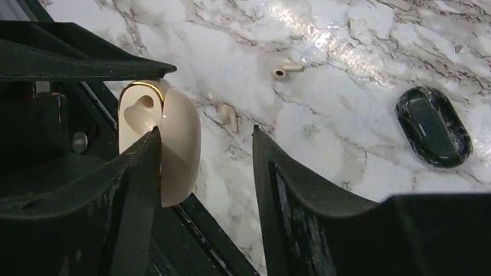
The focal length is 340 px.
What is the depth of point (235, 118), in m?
0.362
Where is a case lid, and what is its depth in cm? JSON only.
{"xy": [178, 142], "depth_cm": 14.9}
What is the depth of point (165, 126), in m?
0.146
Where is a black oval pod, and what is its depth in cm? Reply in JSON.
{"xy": [433, 126], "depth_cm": 25.6}
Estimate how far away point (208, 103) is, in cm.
38.3
